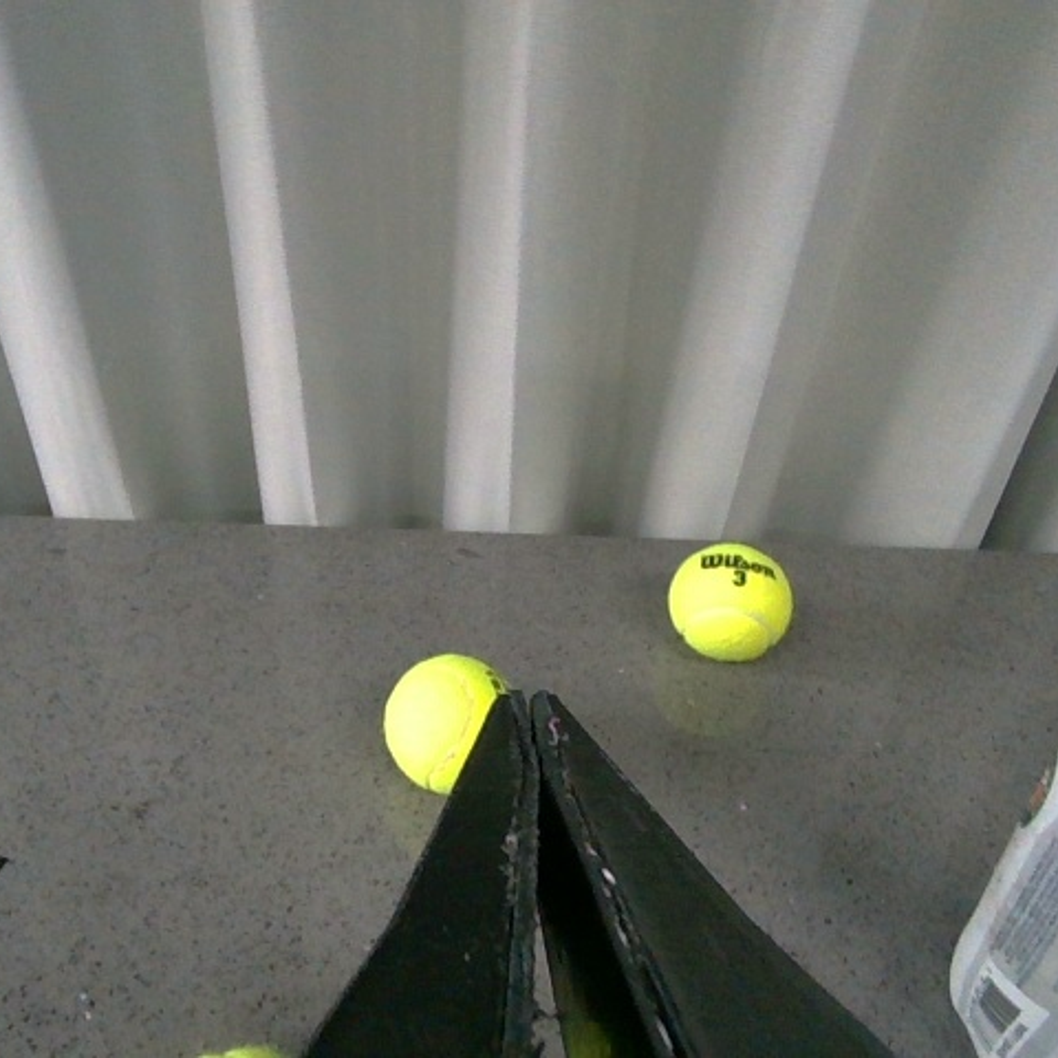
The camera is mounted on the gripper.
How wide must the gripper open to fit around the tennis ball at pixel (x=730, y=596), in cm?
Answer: about 6.9 cm
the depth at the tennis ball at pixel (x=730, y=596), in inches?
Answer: about 19.4 in
